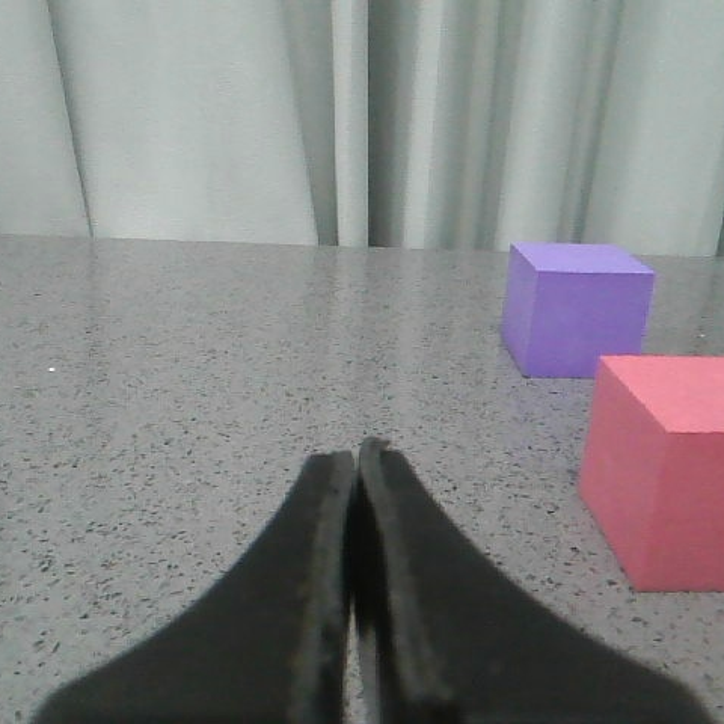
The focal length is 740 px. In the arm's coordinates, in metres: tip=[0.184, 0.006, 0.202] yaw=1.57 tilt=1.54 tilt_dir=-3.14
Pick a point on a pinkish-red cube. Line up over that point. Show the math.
Pinkish-red cube: at (708, 471)
Spot straight below the gripper: below the picture
Error right in the picture: about 0.112 m
Error up in the picture: about 0.099 m
Picture right, in the arm's axes = (cos(yaw), sin(yaw)) = (cos(1.57), sin(1.57)) = (0.001, 1.000)
Picture up, in the arm's axes = (-sin(yaw), cos(yaw)) = (-1.000, 0.001)
Move = error right * picture right + error up * picture up = 0.112 * (0.001, 1.000) + 0.099 * (-1.000, 0.001) = (-0.099, 0.112) m
New position = tip + move = (0.184, 0.006) + (-0.099, 0.112) = (0.085, 0.118) m
Distance to move = sqrt((-0.099)^2 + 0.112^2) = 0.149 m
Already lined up (within 0.02 m)? 0.149 >= 0.02, so no
